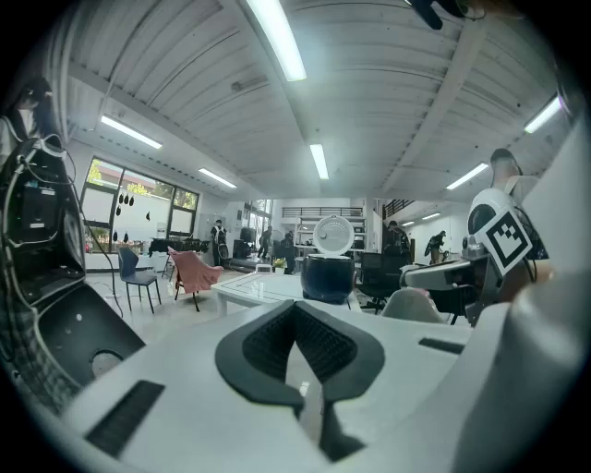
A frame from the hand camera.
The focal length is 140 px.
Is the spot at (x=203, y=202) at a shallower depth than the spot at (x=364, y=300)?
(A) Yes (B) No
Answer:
B
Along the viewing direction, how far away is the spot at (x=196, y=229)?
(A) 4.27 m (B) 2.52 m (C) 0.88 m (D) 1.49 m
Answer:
A
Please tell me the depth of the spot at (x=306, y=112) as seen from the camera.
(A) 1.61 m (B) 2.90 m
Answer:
A
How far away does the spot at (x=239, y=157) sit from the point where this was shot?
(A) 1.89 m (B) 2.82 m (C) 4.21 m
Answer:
B
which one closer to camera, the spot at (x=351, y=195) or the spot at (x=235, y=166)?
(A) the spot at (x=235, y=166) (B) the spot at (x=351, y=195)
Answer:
A
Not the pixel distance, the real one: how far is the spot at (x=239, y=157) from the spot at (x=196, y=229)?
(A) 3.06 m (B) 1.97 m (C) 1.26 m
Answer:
A
